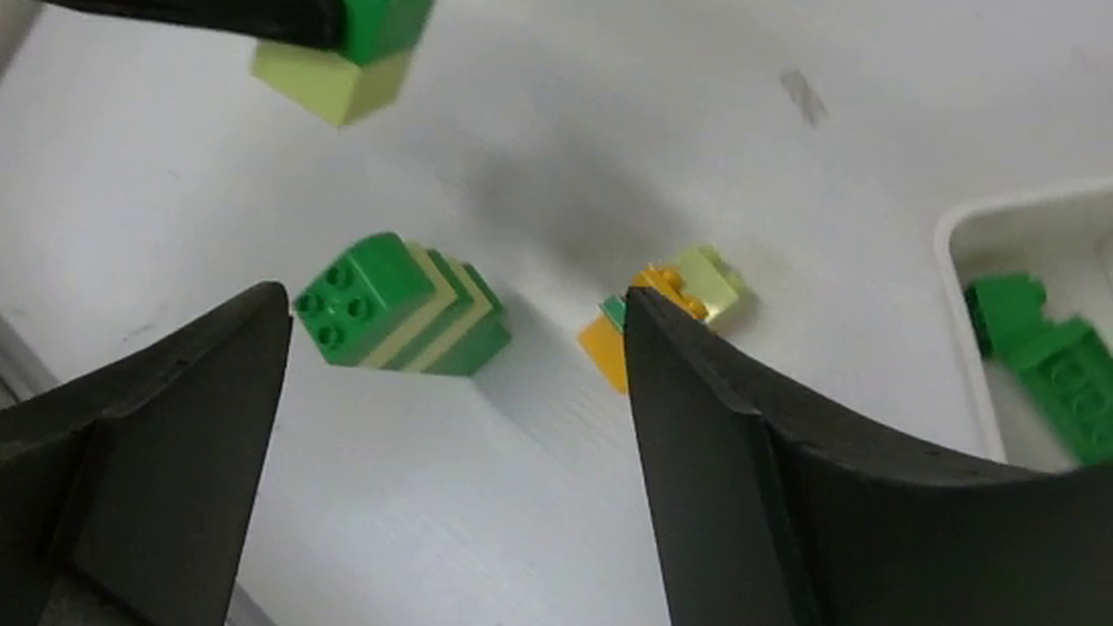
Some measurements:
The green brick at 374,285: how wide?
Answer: 3.3 centimeters.
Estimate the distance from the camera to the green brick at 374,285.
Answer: 30.0 centimeters.
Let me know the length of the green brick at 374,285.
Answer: 4.8 centimeters.
